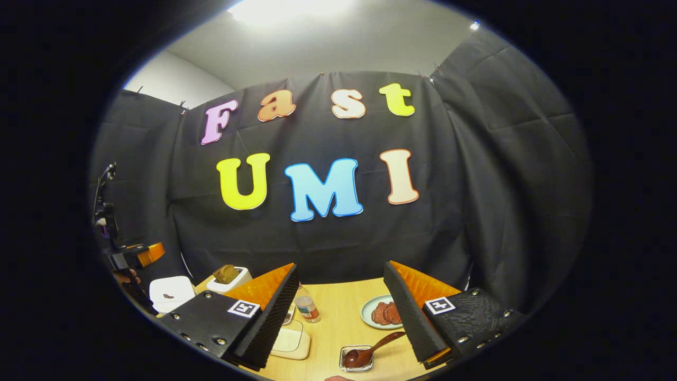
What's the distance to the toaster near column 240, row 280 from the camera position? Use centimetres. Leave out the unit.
48.2
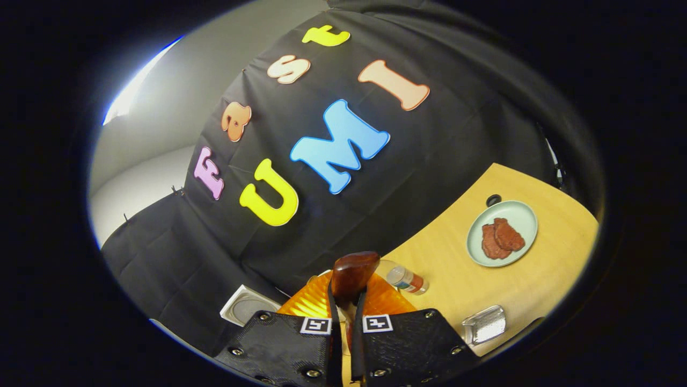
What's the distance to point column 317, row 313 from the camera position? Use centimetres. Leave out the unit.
7.5
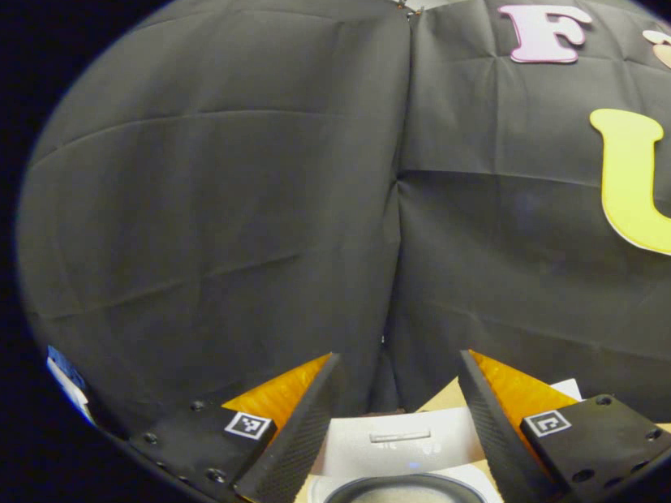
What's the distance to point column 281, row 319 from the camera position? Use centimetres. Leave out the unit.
64.3
